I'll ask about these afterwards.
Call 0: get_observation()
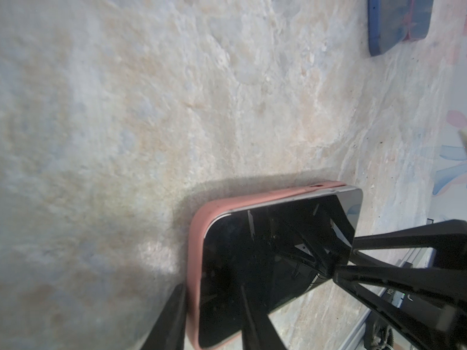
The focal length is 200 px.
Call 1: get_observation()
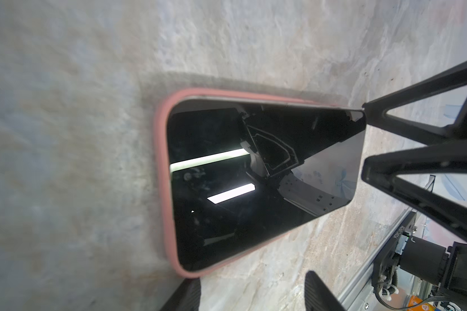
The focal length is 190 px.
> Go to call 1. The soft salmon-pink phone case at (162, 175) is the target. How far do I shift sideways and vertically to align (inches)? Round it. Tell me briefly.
Move 1 in to the left and 2 in up.
